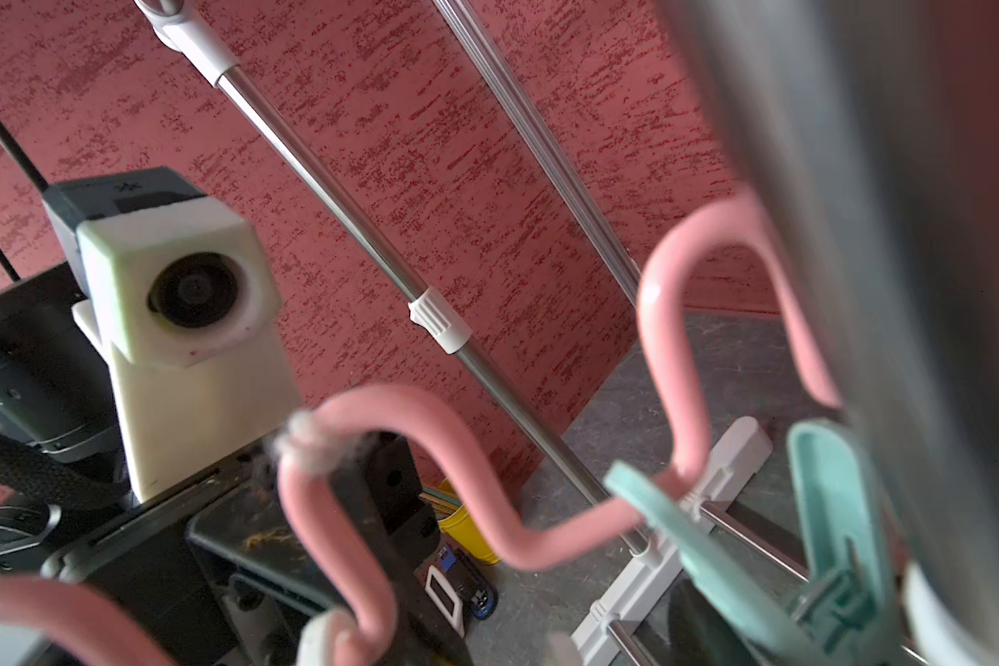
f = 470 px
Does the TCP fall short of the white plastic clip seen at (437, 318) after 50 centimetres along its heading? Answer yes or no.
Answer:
no
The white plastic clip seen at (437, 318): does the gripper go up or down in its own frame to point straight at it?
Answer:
down
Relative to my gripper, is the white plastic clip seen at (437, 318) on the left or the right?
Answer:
left
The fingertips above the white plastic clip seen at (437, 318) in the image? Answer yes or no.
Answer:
no
